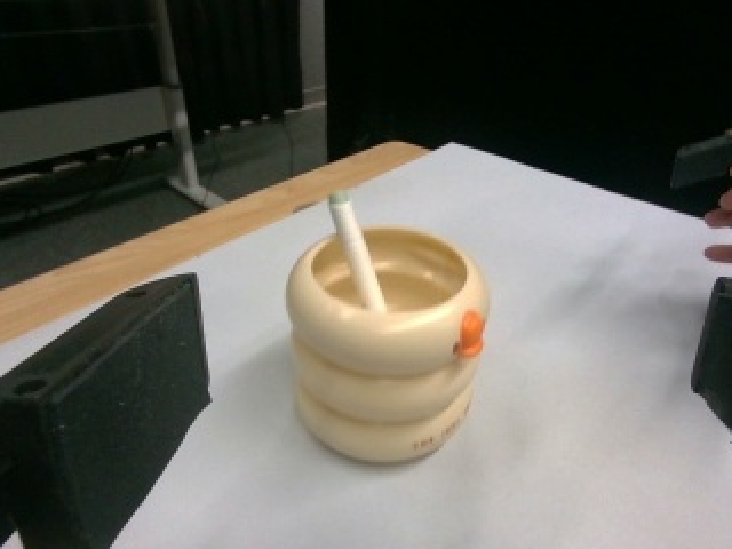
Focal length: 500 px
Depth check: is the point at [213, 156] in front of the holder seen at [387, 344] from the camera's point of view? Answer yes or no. No
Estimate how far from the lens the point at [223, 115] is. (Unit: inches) 92.9 in
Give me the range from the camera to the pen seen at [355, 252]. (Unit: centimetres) 23.0 cm
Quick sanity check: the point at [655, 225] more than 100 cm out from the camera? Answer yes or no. No
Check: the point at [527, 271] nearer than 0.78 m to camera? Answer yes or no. Yes
